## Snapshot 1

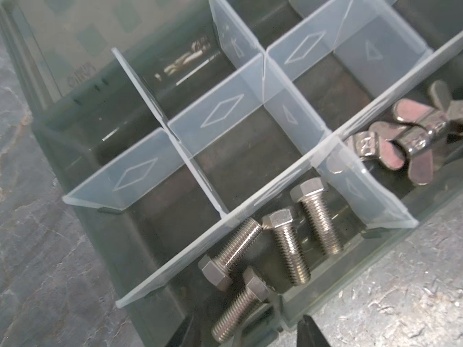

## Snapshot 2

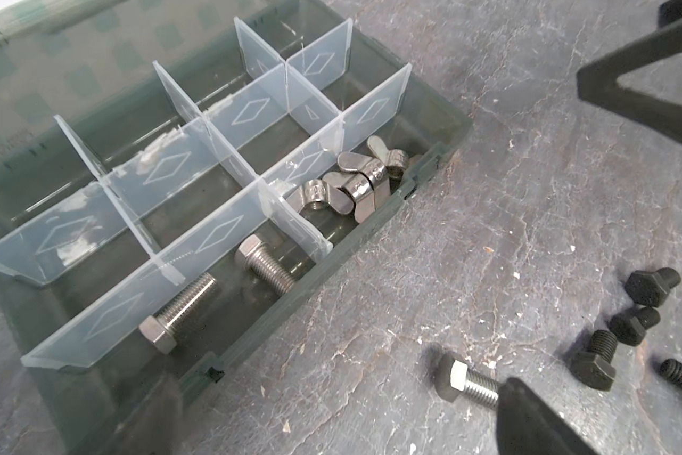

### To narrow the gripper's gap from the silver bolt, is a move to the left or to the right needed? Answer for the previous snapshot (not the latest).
right

